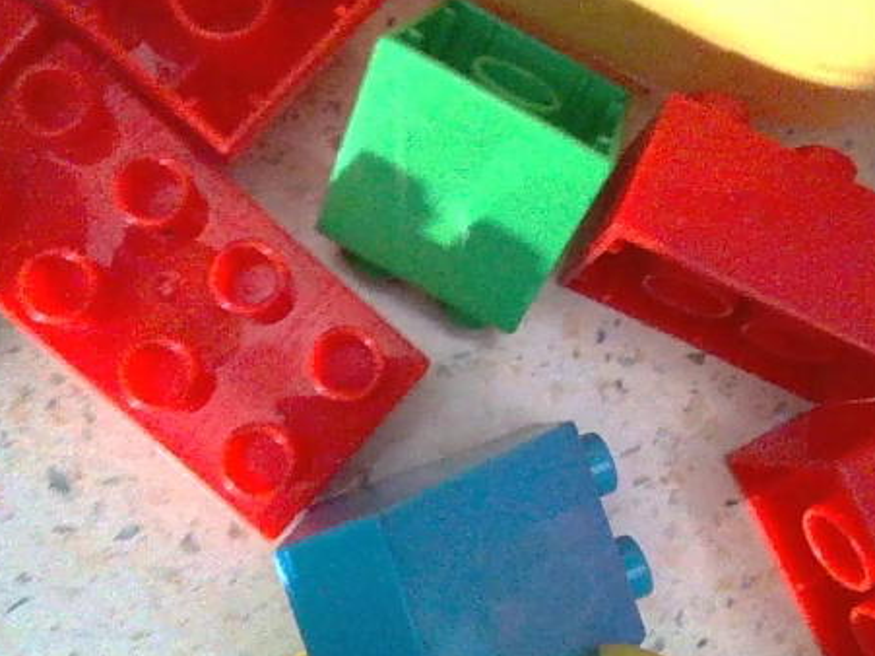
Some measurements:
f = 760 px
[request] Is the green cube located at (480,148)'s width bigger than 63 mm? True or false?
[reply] False.
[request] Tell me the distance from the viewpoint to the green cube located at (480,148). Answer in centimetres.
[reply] 9.3 cm.
